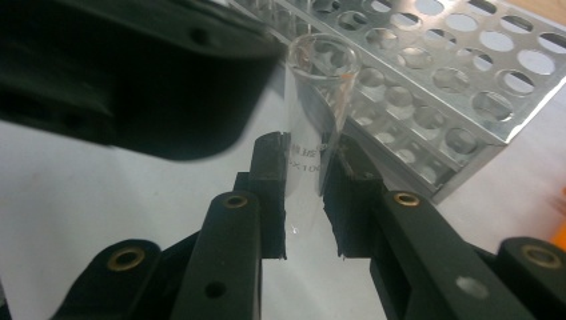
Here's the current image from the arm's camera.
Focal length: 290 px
**Is the spot at pixel 343,24 nearer the camera than the spot at pixel 471,91 is?
(1) No (2) Yes**
1

**Is the spot at pixel 83,172 nearer the camera than the spot at pixel 538,70 is?
(1) No (2) Yes**
1

**Is the spot at pixel 118,239 nearer the camera than the spot at pixel 457,124 is?
(1) No (2) Yes**
1

